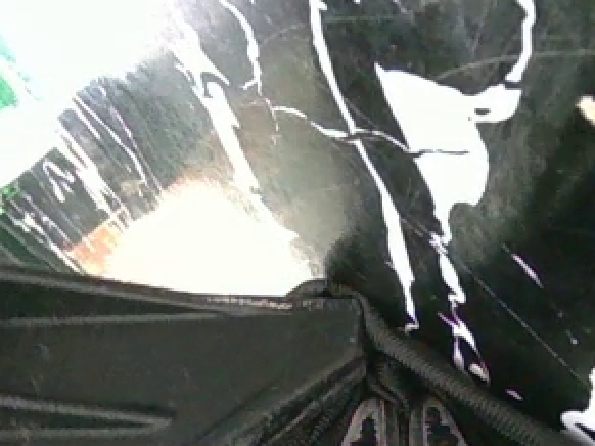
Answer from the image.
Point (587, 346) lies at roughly 9.1 centimeters from the camera.
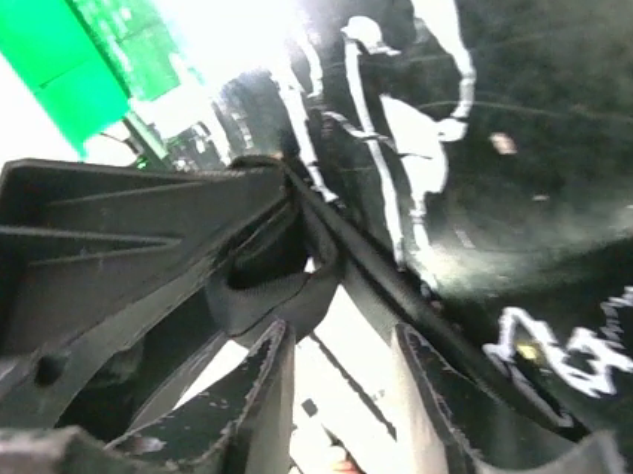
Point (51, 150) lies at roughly 85.4 centimeters from the camera.
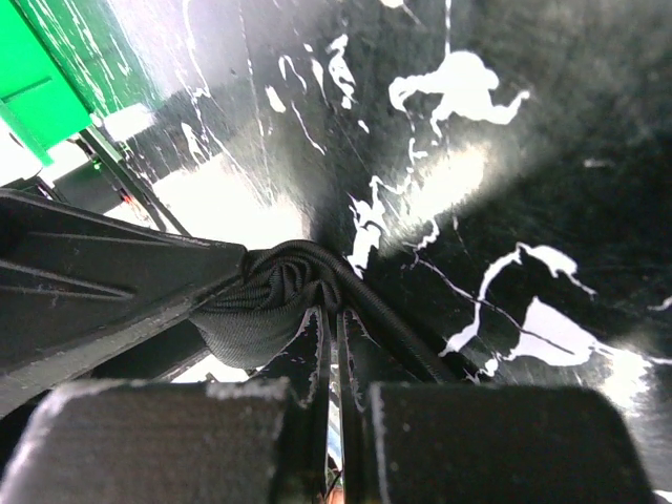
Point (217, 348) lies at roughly 14.1 centimeters from the camera.
